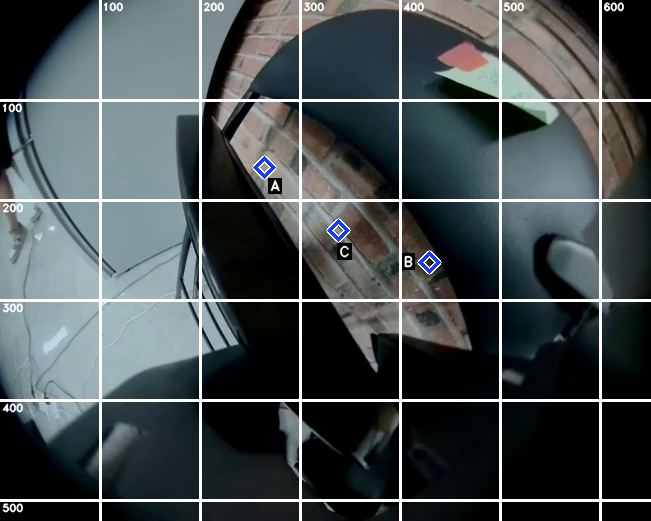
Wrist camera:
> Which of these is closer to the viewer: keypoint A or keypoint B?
Keypoint B.
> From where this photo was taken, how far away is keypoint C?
26.4 cm.
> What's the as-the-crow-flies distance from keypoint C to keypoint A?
22.6 cm.
